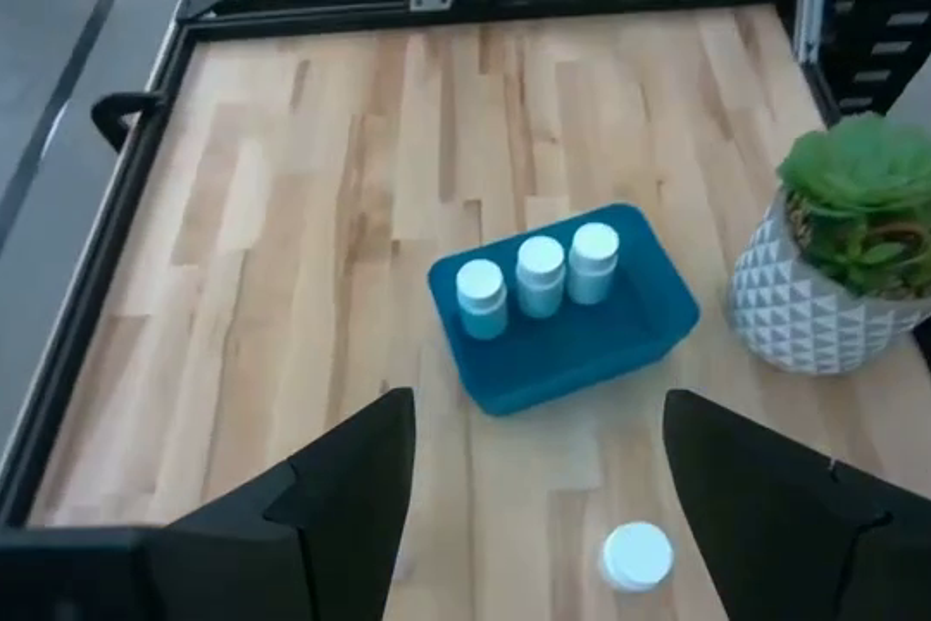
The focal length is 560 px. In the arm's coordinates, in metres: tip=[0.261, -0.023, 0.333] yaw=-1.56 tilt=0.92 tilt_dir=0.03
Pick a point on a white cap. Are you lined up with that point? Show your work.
White cap: pixel (635, 556)
Going straight down, the gripper lands at: (524, 599)
Gap right in the picture ≈ 0.067 m
Gap up in the picture ≈ 0.015 m
Picture right, in the arm's axes = (cos(yaw), sin(yaw)) = (cos(-1.56), sin(-1.56)) = (0.011, -1.000)
Picture up, in the arm's axes = (-sin(yaw), cos(yaw)) = (1.000, 0.011)
Move = gap right × picture right + gap up × picture up = 0.067 × (0.011, -1.000) + 0.015 × (1.000, 0.011) = (0.016, -0.067) m
New position = tip + move = (0.261, -0.023) + (0.016, -0.067) = (0.277, -0.090) m
Distance to move = √(0.016² + (-0.067)²) = 0.069 m
Lined up (within 0.02 m)? 0.069 ≥ 0.02, so no
